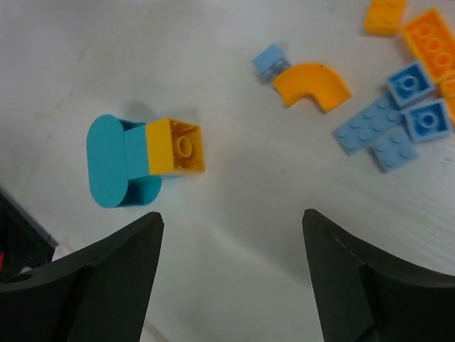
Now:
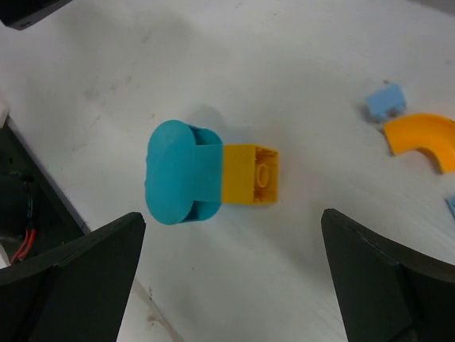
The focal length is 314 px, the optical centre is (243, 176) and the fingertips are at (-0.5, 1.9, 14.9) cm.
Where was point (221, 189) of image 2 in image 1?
[148, 164]
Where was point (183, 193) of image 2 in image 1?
[119, 176]
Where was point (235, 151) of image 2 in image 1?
[155, 127]
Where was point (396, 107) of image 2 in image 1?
[276, 63]
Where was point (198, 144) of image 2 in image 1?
[126, 130]
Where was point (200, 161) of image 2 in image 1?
[128, 144]
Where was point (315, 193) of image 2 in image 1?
[234, 155]
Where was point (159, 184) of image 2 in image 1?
[99, 174]
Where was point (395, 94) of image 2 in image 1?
[273, 51]
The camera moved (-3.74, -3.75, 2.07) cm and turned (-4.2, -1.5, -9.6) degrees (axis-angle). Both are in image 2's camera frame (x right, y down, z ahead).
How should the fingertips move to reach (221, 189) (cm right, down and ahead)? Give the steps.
Match in image 1: (148, 164)
Lens distortion: small
Without the rotation = (148, 164) rotated by (4.2, 1.5, 9.6) degrees = (161, 126)
Disparity in y = 126 - 189 = -63 px
Pixels from centre = 126 - 176 = -50 px
Depth = (focal length * move down - pixels from centre * move ahead) / disparity = (314 * (-3.75) - (-50) * 2.07) / (-63) = (-1177.5 - (-103.5)) / (-63) = -1074 / (-63) = 17.0 cm
Right of the camera = (x - centre x) * depth / focal length = (221 - 243) * 17.0 / 314 = -1.2 cm
Down from the camera = (y - centre y) * depth / focal length = (189 - 176) * 17.0 / 314 = 0.7 cm
From the fingertips = (right, down, depth) - fingertips = (-1.2, 0.7, 17.0) - (-0.5, 1.9, 14.9) = (-0.7, -1.2, 2.1) cm
Between the fingers? no
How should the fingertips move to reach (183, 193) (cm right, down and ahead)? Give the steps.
Match in image 1: (119, 176)
Lens distortion: small
Without the rotation = (119, 176) rotated by (4.2, 1.5, 9.6) degrees = (131, 133)
Disparity in y = 133 - 193 = -60 px
Pixels from centre = 133 - 176 = -43 px
Depth = (focal length * move down - pixels from centre * move ahead) / disparity = (314 * (-3.75) - (-43) * 2.07) / (-60) = (-1177.5 - (-89.01)) / (-60) = -1088.49 / (-60) = 18.1 cm
Right of the camera = (x - centre x) * depth / focal length = (183 - 243) * 18.1 / 314 = -3.5 cm
Down from the camera = (y - centre y) * depth / focal length = (193 - 176) * 18.1 / 314 = 1.0 cm
From the fingertips = (right, down, depth) - fingertips = (-3.5, 1.0, 18.1) - (-0.5, 1.9, 14.9) = (-3.0, -0.9, 3.2) cm
Between the fingers? no
